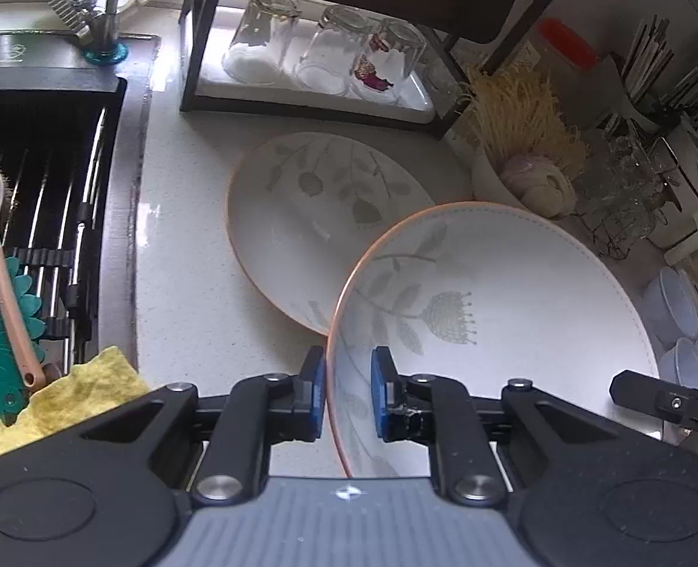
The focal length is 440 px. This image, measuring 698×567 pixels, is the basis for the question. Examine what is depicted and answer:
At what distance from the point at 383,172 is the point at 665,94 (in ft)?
2.227

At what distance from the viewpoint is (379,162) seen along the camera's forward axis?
372 mm

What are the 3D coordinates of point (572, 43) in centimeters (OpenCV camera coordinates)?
(29.8, -31.3, 46.5)

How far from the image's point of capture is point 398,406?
4.16 inches

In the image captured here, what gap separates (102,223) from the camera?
27.4 centimetres

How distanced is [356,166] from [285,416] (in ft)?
0.992

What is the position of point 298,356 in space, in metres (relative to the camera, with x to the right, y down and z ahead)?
(-0.034, 0.049, 0.293)

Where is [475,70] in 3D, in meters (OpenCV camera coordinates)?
(0.130, -0.217, 0.399)

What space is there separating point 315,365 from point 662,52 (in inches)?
25.74

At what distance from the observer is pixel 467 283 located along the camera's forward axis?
0.687ft

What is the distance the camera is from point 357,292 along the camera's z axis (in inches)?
6.89

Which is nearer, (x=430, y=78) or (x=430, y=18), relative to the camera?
(x=430, y=18)

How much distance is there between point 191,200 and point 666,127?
2.515 feet

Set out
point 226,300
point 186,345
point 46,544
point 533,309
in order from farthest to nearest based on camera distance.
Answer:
1. point 226,300
2. point 186,345
3. point 533,309
4. point 46,544

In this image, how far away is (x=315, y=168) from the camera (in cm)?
35.8

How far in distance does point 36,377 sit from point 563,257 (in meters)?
0.351

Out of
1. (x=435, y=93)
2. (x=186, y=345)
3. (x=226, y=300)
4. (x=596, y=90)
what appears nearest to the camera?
(x=186, y=345)

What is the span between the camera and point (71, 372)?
0.226 meters

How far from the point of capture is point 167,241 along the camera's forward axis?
0.940ft

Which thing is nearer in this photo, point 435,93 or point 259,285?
point 259,285

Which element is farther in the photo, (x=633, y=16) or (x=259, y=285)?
(x=633, y=16)

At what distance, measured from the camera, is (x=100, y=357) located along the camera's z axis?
0.231 meters

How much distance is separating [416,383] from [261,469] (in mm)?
53
